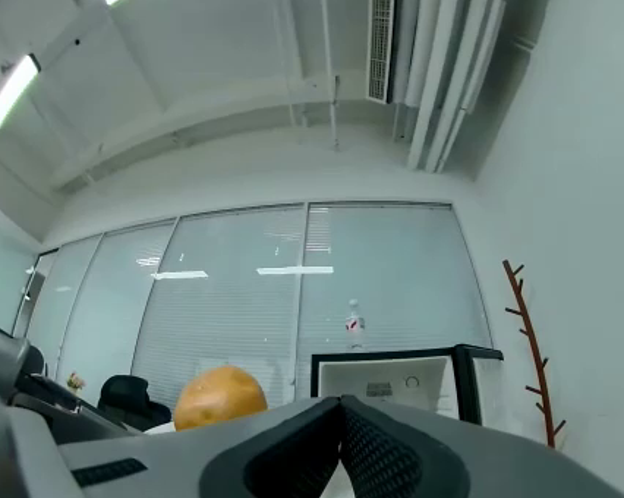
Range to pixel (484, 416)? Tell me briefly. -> 1.1 feet or so.
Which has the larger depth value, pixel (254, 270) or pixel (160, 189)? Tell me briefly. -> pixel (160, 189)
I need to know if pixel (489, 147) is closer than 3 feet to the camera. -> nope
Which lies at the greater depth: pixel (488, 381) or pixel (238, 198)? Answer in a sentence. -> Pixel (238, 198) is deeper.
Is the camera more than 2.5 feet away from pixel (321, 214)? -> yep
